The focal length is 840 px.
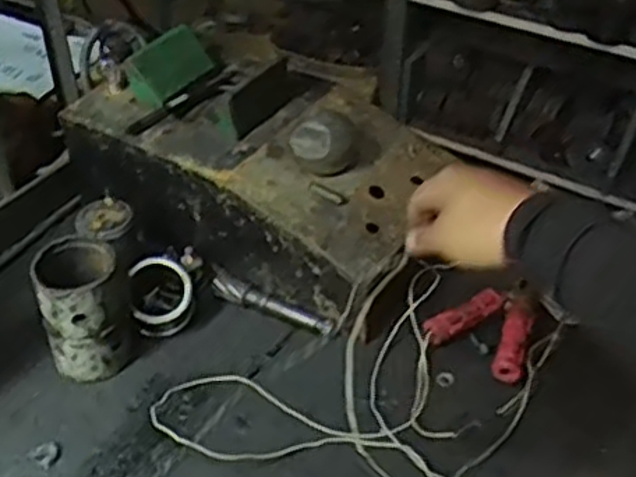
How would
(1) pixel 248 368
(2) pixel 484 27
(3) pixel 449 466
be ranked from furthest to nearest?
(2) pixel 484 27
(1) pixel 248 368
(3) pixel 449 466

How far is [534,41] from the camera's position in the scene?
4.874 ft

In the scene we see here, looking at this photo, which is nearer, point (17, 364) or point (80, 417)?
point (80, 417)

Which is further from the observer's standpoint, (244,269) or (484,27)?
(484,27)

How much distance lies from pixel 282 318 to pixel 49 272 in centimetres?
20.7

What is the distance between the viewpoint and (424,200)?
0.60 meters

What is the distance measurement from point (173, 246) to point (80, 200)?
13.7 centimetres

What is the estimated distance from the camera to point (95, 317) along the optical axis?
64.8cm

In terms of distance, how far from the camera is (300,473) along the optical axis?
2.079 ft

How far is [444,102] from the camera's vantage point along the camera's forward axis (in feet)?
5.81

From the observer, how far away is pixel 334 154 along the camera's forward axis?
28.94 inches

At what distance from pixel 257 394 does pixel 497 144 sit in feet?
3.45

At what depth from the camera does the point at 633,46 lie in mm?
1365

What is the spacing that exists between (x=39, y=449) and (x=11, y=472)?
0.03m

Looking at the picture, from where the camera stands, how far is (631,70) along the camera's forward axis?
4.734 feet

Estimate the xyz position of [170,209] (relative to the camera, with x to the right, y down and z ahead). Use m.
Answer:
(-0.137, -0.027, 0.777)

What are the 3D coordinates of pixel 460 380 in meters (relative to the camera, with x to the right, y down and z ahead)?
(0.114, 0.115, 0.704)

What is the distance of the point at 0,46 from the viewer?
1111mm

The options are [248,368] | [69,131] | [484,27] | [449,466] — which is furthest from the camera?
[484,27]

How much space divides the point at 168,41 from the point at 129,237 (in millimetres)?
203

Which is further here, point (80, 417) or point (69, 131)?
point (69, 131)

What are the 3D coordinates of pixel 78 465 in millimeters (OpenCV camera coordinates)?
(-184, 175, 631)

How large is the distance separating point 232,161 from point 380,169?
0.13m
